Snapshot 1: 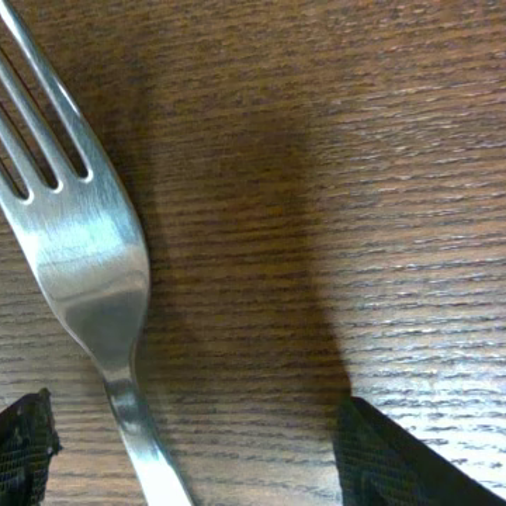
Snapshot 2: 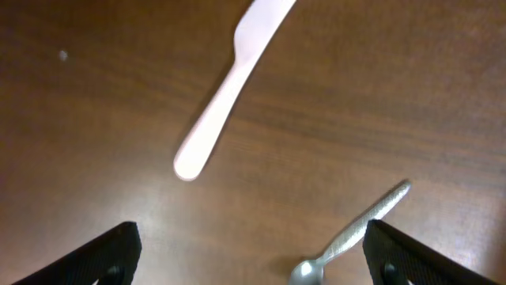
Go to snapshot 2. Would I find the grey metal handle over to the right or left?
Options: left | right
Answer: right
